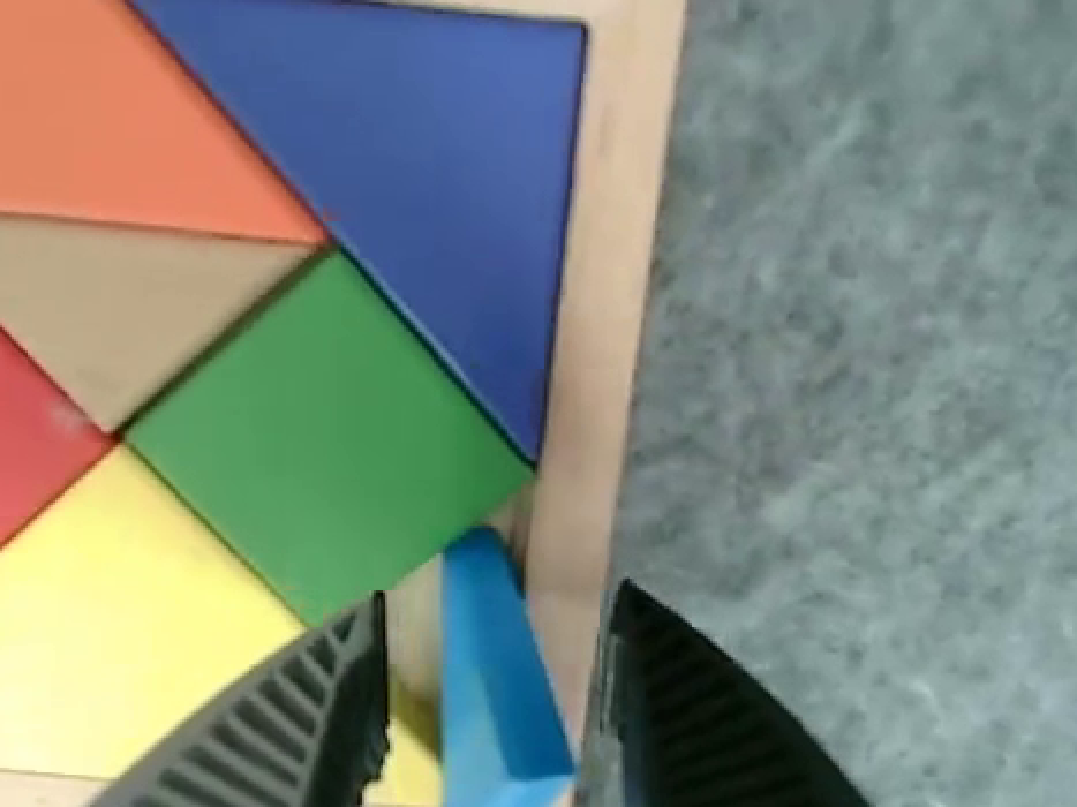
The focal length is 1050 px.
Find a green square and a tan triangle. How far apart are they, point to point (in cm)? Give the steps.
Green square: at (324, 434), depth: about 11.9 cm
Tan triangle: at (93, 293), depth: about 11.4 cm
Offset in the image plane: about 2.8 cm
Depth offset = 11.9 - 11.4 = 0.5 cm
Straight-line distance = sqrt(offset in the image plane^2 + depth offset^2) = sqrt(2.8^2 + 0.5^2) = 2.8 cm
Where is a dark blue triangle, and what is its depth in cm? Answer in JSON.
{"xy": [416, 134], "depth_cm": 10.6}
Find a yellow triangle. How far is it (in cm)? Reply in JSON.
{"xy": [70, 639], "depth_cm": 13.7}
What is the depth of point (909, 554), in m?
0.127
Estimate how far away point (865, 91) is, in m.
0.102
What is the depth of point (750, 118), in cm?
10.3
